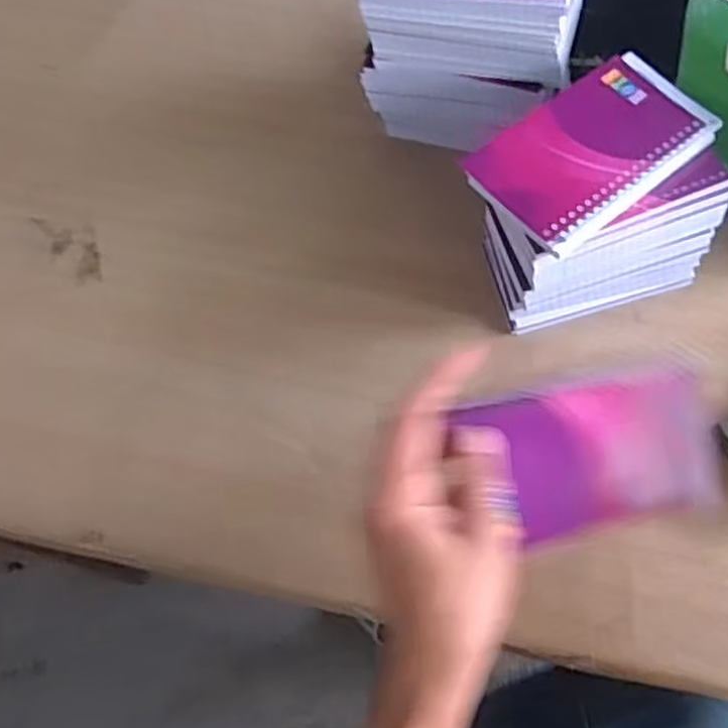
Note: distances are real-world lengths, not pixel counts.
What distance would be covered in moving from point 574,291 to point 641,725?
354mm

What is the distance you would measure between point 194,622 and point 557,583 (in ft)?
3.685

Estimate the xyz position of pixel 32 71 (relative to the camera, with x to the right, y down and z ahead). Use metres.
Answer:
(-0.272, -0.260, 0.777)

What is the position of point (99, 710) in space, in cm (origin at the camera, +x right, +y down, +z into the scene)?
(-40.0, 57.3, 143.8)

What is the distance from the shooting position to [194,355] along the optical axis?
0.554 m

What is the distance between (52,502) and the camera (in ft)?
1.784

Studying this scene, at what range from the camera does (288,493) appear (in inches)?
19.85

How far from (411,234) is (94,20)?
404 mm

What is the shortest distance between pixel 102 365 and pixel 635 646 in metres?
0.393

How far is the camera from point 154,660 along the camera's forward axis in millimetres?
1445

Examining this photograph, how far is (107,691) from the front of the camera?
1.445 m

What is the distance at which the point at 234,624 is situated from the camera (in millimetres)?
1412

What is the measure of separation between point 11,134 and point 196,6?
20.6 centimetres

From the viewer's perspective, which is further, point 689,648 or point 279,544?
point 279,544

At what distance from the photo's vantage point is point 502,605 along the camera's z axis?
0.332 m

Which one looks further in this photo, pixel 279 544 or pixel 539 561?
pixel 279 544

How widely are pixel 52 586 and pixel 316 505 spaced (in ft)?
3.823

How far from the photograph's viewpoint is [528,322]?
19.87 inches

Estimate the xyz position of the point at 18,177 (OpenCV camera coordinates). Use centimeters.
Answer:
(-25.6, -14.9, 70.5)

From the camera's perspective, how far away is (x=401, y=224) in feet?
2.015
